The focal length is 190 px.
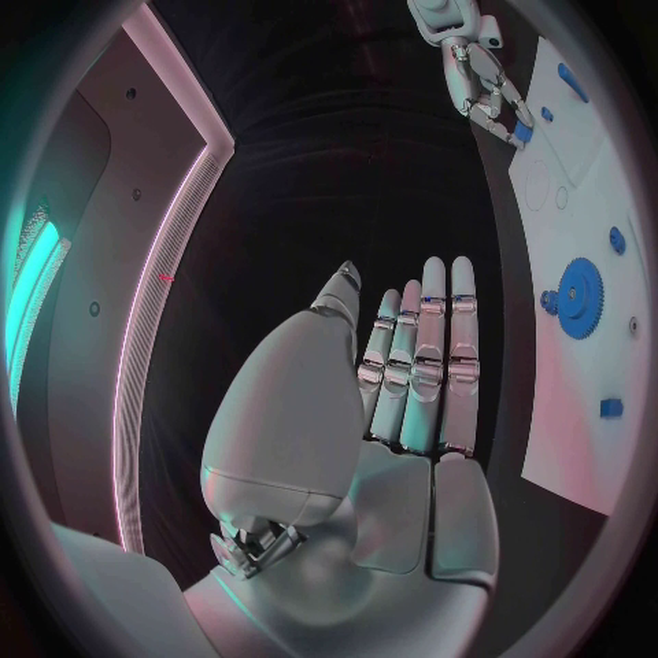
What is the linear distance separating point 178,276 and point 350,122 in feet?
4.255

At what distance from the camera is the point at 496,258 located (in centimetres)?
51.0

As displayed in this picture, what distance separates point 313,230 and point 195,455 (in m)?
0.976

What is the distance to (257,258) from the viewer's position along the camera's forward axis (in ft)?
2.575

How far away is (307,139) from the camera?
89.5cm

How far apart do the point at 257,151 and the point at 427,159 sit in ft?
3.546

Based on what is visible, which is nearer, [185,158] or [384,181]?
[384,181]

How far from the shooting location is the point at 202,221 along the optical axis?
39.84 inches

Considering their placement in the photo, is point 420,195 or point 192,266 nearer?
point 420,195

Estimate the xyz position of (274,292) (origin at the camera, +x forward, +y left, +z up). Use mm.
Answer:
(718, 224, 118)

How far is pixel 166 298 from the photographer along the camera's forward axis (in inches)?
36.85

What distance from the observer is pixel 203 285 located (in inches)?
33.69

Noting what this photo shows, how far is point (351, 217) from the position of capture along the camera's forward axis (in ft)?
2.298

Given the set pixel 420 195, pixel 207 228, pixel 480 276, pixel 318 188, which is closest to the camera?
pixel 480 276

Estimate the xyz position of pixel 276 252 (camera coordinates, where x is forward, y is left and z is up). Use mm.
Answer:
(760, 237, 264)

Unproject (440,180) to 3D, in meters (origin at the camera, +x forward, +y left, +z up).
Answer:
(0.635, -0.471, 0.519)

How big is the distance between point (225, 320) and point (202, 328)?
0.166 m

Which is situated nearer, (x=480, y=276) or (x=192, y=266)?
(x=480, y=276)

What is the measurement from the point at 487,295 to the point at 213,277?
1.189m

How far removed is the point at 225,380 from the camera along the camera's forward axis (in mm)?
701

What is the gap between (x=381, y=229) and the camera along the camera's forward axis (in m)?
0.656

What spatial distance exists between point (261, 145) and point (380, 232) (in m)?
1.068

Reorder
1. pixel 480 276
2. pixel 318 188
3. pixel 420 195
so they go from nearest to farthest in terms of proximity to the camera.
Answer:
pixel 480 276, pixel 420 195, pixel 318 188
